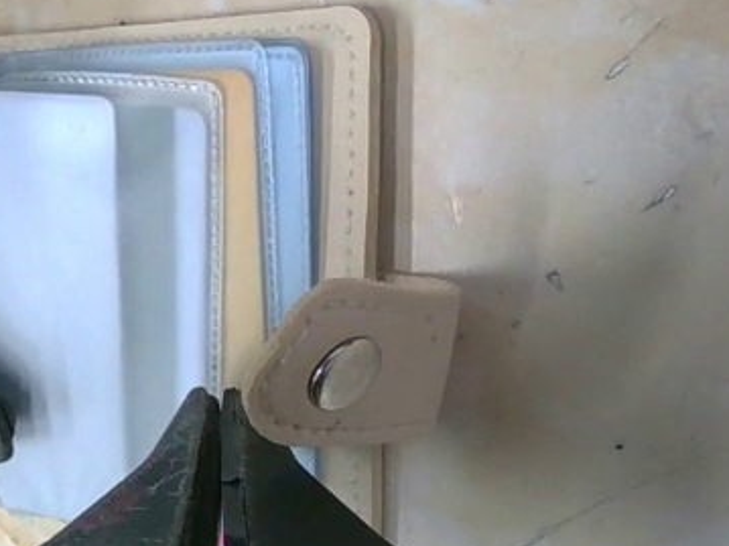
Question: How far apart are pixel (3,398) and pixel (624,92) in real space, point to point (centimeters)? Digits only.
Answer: 12.4

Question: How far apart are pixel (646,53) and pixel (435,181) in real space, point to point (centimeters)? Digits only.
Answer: 3.3

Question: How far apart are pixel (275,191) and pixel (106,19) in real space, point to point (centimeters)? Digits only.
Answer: 5.3

